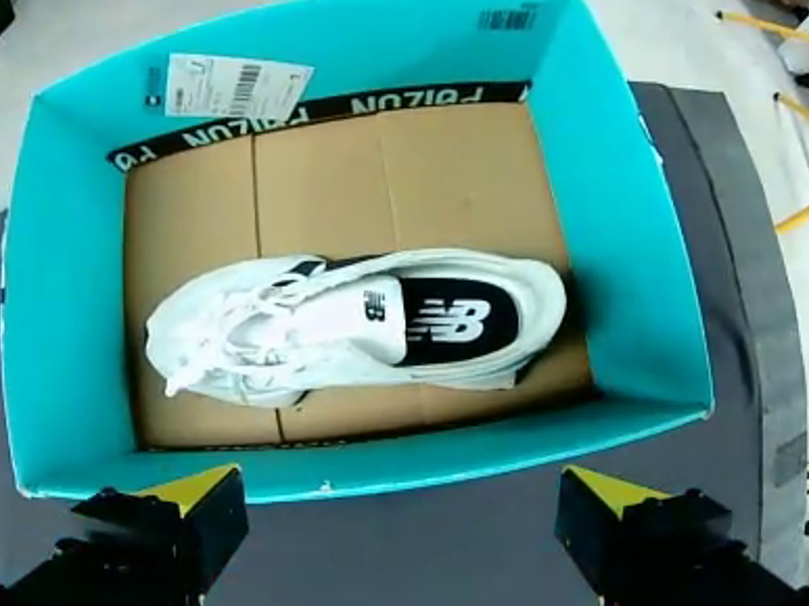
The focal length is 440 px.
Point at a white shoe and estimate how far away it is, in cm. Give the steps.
Position in the image: (339, 327)
Edges: (352, 260), (358, 385)
Span in pixels = √((358 - 352)² + (385 - 260)²) = 125 px
Actual span ≈ 7.3 cm
Distance = focal length × actual span / span in pixels = 440 × 7.3 / 125 = 25.7 cm
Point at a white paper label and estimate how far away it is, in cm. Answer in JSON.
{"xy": [226, 84], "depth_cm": 28.0}
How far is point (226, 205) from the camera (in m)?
0.353
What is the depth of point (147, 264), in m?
0.345
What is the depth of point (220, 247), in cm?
34.9
